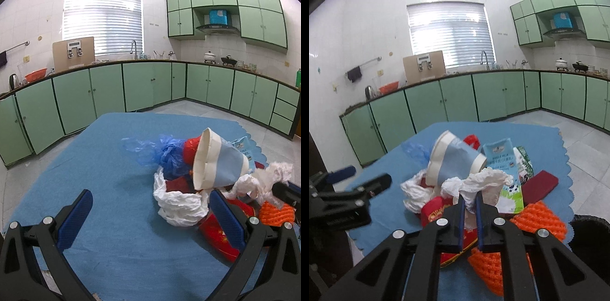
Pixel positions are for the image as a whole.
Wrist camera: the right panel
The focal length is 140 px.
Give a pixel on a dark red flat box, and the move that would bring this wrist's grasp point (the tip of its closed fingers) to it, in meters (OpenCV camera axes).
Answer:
(539, 187), offset (0.121, 0.018, 0.078)

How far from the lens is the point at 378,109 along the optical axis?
1389 mm

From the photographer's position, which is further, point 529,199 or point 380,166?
point 380,166

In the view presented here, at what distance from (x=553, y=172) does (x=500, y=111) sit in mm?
1931

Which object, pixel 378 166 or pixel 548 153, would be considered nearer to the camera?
pixel 548 153

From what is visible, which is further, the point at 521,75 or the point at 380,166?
the point at 521,75

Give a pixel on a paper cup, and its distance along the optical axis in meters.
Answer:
[456, 162], 0.195 meters

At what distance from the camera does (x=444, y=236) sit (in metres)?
0.068

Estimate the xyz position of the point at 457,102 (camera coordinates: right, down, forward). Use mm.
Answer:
(-25, -610, 1759)

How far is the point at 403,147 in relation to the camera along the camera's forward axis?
297 millimetres

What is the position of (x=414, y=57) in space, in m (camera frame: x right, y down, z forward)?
(-0.615, -1.228, 1.506)

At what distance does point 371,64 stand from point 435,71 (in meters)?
1.042

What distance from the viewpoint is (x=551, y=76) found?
5.788ft

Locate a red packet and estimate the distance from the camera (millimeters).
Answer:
[435,211], 174 millimeters

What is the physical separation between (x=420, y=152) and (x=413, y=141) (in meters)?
0.269

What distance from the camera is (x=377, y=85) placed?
65.43 inches

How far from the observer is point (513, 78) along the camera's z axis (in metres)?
1.862

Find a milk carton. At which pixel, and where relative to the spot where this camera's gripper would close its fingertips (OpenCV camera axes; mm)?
[500,157], offset (52, -33, 84)

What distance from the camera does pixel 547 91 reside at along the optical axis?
1.982 meters

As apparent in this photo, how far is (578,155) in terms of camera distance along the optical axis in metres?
0.965

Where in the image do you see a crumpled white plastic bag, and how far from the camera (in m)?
[483,180], 0.122 m

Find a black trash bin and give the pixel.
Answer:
(601,250)

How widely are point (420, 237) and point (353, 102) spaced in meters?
2.378
